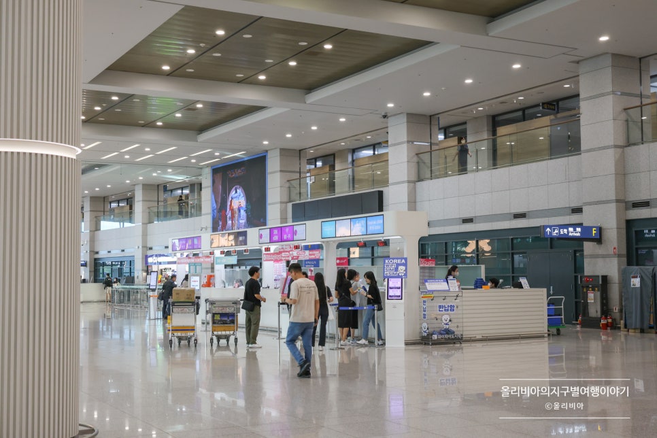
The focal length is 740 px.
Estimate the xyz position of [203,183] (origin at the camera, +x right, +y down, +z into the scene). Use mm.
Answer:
(-6173, -1756, 36188)

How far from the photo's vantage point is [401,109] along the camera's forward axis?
947 inches

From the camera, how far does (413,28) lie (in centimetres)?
1553

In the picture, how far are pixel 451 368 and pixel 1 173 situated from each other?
24.4 ft

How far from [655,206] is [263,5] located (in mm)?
10607

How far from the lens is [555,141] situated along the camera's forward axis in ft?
66.9

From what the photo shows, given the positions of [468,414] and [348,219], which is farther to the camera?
[348,219]

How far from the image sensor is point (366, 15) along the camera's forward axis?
14883 mm

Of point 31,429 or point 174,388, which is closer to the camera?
point 31,429

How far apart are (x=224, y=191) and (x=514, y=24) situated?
20.7 m

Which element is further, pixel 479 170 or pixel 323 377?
pixel 479 170

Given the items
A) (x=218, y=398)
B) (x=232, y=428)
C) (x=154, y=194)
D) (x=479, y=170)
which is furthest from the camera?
(x=154, y=194)

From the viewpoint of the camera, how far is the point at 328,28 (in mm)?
16328

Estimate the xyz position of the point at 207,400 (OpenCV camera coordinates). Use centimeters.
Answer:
(-135, 202, 820)

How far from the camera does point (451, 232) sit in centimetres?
2397

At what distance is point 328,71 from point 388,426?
48.3 feet

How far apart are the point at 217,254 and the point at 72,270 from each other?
17.7 m

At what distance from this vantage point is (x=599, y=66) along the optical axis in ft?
60.7

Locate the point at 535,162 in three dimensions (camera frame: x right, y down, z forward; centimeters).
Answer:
(588, -159, 2089)

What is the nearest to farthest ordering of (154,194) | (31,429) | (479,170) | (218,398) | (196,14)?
(31,429)
(218,398)
(196,14)
(479,170)
(154,194)

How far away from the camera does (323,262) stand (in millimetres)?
17453

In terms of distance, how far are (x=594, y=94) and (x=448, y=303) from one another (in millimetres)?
7245

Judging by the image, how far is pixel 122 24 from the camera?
15281 mm
